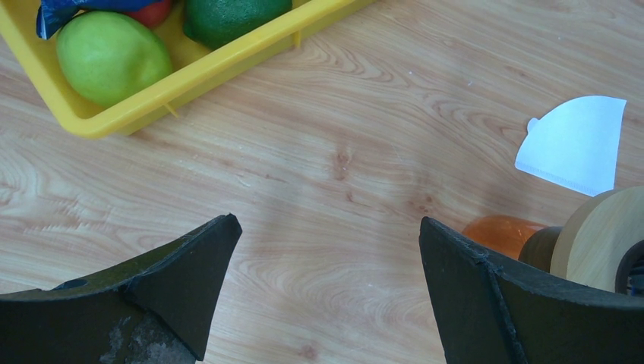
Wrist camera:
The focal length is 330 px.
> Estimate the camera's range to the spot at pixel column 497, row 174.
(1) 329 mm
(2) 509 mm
1
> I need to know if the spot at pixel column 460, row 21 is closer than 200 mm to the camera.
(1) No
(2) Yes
1
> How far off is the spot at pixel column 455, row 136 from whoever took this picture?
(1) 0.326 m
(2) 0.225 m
1
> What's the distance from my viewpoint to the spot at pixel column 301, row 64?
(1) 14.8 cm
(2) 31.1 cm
2
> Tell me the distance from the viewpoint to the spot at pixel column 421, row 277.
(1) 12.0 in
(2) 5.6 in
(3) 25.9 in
1
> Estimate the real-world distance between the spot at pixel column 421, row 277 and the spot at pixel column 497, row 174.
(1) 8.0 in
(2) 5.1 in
2
